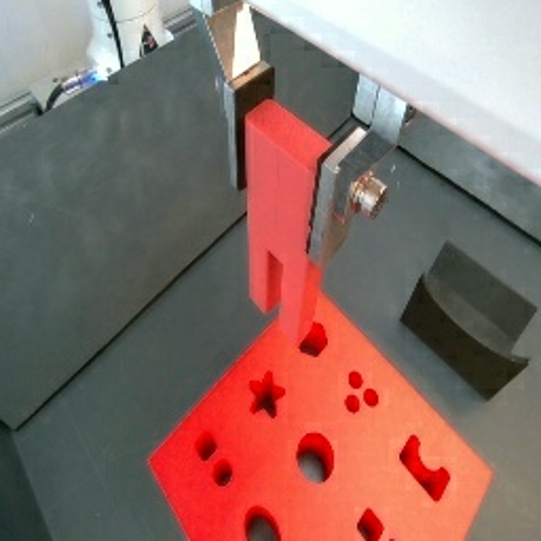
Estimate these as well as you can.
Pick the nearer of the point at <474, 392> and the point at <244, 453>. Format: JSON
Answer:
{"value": "point at <244, 453>"}
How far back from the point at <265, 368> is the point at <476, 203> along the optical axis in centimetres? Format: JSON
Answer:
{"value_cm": 18}
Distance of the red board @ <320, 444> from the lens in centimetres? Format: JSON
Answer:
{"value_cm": 33}
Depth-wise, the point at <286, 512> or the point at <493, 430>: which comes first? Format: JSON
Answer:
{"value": "point at <286, 512>"}
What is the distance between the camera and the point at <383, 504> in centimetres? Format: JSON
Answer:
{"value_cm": 29}
